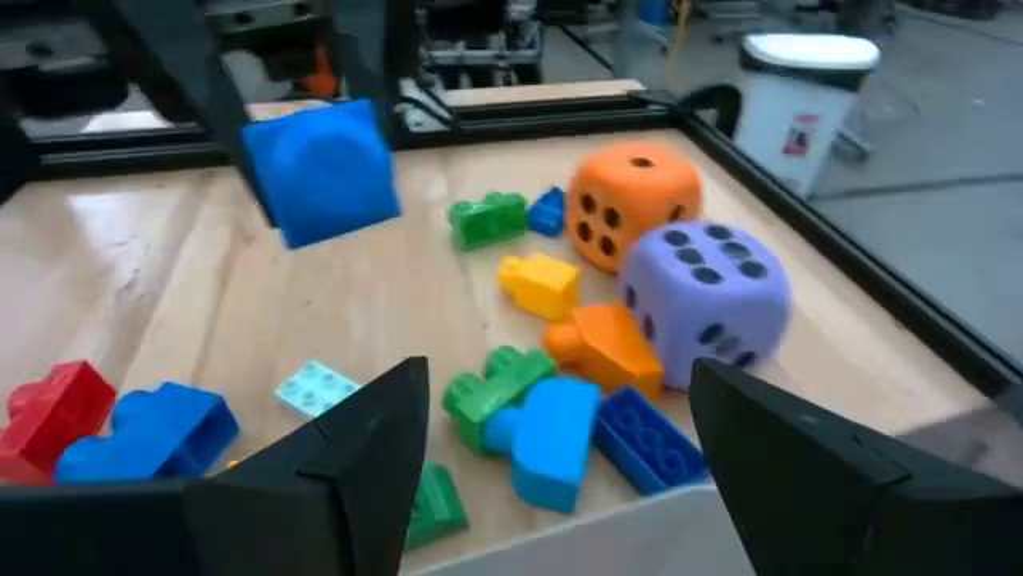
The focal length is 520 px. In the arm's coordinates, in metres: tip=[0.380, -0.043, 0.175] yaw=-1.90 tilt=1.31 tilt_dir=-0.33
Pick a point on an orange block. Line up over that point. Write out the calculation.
Orange block: at (595, 343)
Where the gripper would land: below the image
Error right in the image ≈ 0.038 m
Error up in the image ≈ 0.160 m
Image right, in the arm's axes = (cos(yaw), sin(yaw)) = (cos(-1.90), sin(-1.90)) = (-0.323, -0.946)
Image up, in the arm's axes = (-sin(yaw), cos(yaw)) = (0.946, -0.323)
Move = error right · image right + error up · image up = 0.038 · (-0.323, -0.946) + 0.160 · (0.946, -0.323) = (0.139, -0.088) m
Target = tip + move = (0.380, -0.043) + (0.139, -0.088) = (0.519, -0.131) m
Distance to move = √(0.139² + (-0.088)²) = 0.165 m
Lined up already (within 0.02 m)? 0.165 ≥ 0.02, so no
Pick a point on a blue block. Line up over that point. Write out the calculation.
Blue block: at (317, 149)
Where the gripper would land: below the image
Error right in the image ≈ -0.052 m
Error up in the image ≈ 0.028 m
Image right, in the arm's axes = (cos(yaw), sin(yaw)) = (cos(-1.90), sin(-1.90)) = (-0.323, -0.946)
Image up, in the arm's axes = (-sin(yaw), cos(yaw)) = (0.946, -0.323)
Move = error right · image right + error up · image up = -0.052 · (-0.323, -0.946) + 0.028 · (0.946, -0.323) = (0.043, 0.040) m
Target = tip + move = (0.380, -0.043) + (0.043, 0.040) = (0.423, -0.003) m
Distance to move = √(0.043² + 0.040²) = 0.059 m
Lined up already (within 0.02 m)? 0.059 ≥ 0.02, so no
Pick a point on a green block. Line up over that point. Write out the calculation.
Green block: at (488, 221)
Where the gripper would land: below the image
Error right in the image ≈ -0.033 m
Error up in the image ≈ 0.311 m
Image right, in the arm's axes = (cos(yaw), sin(yaw)) = (cos(-1.90), sin(-1.90)) = (-0.323, -0.946)
Image up, in the arm's axes = (-sin(yaw), cos(yaw)) = (0.946, -0.323)
Move = error right · image right + error up · image up = -0.033 · (-0.323, -0.946) + 0.311 · (0.946, -0.323) = (0.305, -0.069) m
Target = tip + move = (0.380, -0.043) + (0.305, -0.069) = (0.685, -0.112) m
Distance to move = √(0.305² + (-0.069)²) = 0.313 m
Lined up already (within 0.02 m)? 0.313 ≥ 0.02, so no
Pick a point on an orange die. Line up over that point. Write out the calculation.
Orange die: at (633, 189)
Where the gripper would land: below the image
Error right in the image ≈ 0.074 m
Error up in the image ≈ 0.262 m
Image right, in the arm's axes = (cos(yaw), sin(yaw)) = (cos(-1.90), sin(-1.90)) = (-0.323, -0.946)
Image up, in the arm's axes = (-sin(yaw), cos(yaw)) = (0.946, -0.323)
Move = error right · image right + error up · image up = 0.074 · (-0.323, -0.946) + 0.262 · (0.946, -0.323) = (0.224, -0.155) m
Target = tip + move = (0.380, -0.043) + (0.224, -0.155) = (0.604, -0.198) m
Distance to move = √(0.224² + (-0.155)²) = 0.272 m
Lined up already (within 0.02 m)? 0.272 ≥ 0.02, so no
